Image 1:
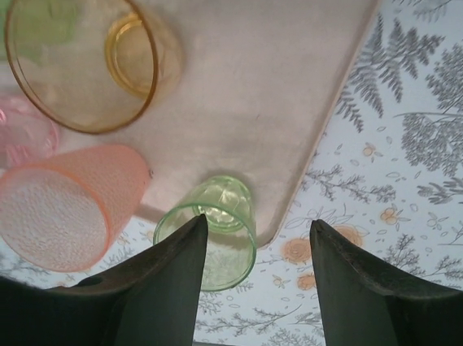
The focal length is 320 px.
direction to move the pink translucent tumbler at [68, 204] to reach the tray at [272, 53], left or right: right
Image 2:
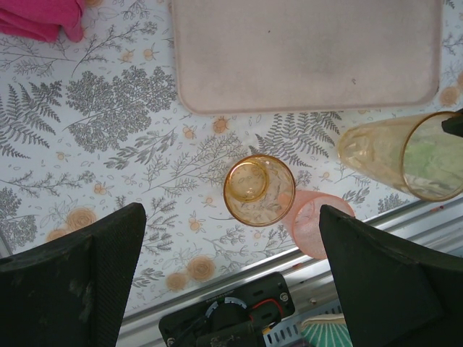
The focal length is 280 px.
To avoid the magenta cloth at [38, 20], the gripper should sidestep right.
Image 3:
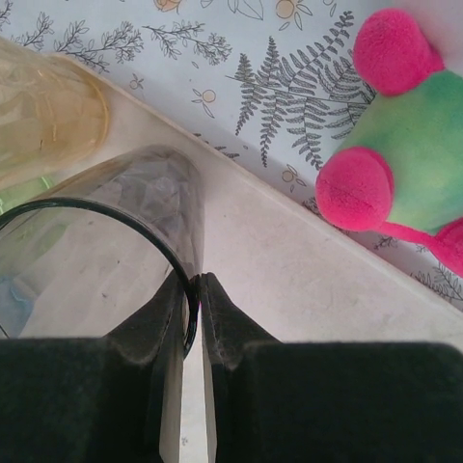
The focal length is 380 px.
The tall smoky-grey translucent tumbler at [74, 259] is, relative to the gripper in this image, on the left.
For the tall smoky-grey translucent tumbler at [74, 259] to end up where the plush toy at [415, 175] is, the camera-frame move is 6.4 in to the right, 1.6 in up and 0.4 in back.
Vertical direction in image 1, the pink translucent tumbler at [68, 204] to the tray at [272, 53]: up.
